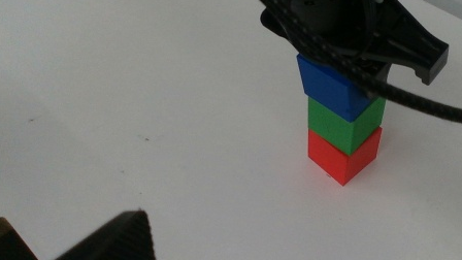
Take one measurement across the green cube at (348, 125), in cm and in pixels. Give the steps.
Real span ~ 6.2 cm
Edges: (308, 125), (377, 126)
Span in the image = sqrt((377 - 308)**2 + (126 - 125)**2) = 69 px
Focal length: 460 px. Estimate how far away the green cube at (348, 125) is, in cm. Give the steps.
Distance from the camera = focal length * real span / span in the image = 460 * 6.2 / 69 = 41.3 cm
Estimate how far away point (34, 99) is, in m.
0.50
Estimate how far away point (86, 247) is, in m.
0.10
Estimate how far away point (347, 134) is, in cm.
39.1
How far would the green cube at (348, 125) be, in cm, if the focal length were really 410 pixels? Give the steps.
Distance from the camera = focal length * real span / span in the image = 410 * 6.2 / 69 = 36.8 cm
